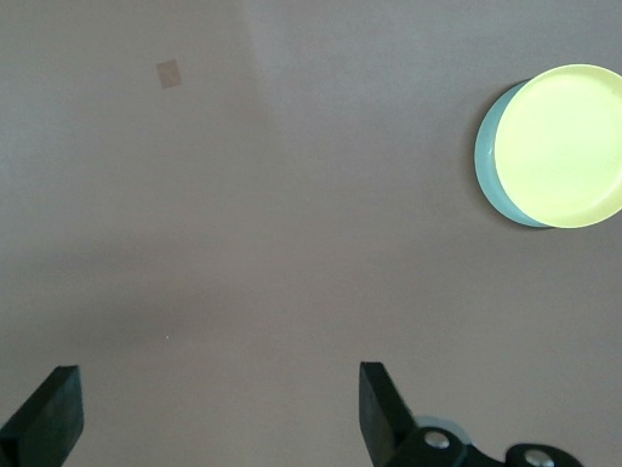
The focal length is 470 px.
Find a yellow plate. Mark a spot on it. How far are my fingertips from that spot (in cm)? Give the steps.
Where the fingertips would meet: at (222, 372), depth ≈ 16.4 cm
Yellow plate: at (568, 144), depth ≈ 54.8 cm
Ahead = object depth − fingertip depth = 54.8 − 16.4 = 38.4 cm
Right of the fingertips ≈ 38.2 cm
Down from the fingertips ≈ -12.1 cm
Distance = √(ahead² + right² + down²) = √(38.4² + 38.2² + (-12.1)²) = 55.5 cm
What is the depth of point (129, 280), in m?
0.570
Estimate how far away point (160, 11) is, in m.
0.538
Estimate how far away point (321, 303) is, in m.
0.577
